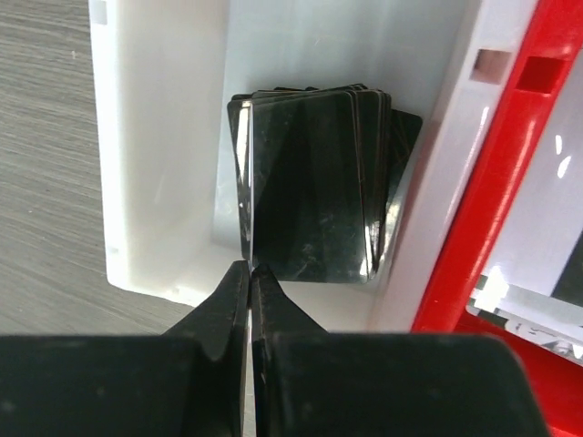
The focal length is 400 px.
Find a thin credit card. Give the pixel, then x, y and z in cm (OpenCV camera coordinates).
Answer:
(244, 182), at (-2.1, -1.6, 17.5)

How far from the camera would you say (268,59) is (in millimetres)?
183

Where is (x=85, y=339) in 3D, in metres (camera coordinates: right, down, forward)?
(-0.018, 0.011, 0.033)

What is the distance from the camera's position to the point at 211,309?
9.5 centimetres

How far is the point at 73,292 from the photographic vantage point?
30.0 centimetres

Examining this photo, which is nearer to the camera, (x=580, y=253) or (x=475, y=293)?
(x=580, y=253)

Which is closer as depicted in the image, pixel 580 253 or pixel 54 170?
pixel 580 253

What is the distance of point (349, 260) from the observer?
0.18 m

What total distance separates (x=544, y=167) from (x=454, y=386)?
13.9cm

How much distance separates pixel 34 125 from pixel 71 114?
3.7 centimetres

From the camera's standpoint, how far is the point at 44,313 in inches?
12.77

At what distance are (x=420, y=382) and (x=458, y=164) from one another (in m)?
0.08

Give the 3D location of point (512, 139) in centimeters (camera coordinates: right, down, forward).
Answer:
(5.1, -1.8, 9.6)

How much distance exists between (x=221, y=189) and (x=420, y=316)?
0.437 ft

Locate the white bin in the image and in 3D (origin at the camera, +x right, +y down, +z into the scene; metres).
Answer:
(158, 137), at (-0.053, -0.033, 0.154)

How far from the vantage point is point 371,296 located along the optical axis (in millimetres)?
195

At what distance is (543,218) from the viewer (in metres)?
0.15

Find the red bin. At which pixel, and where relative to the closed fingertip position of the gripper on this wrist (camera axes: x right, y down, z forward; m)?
[513,164], offset (0.069, -0.033, -0.050)

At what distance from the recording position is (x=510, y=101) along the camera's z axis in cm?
9.3

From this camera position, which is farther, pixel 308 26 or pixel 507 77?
pixel 308 26
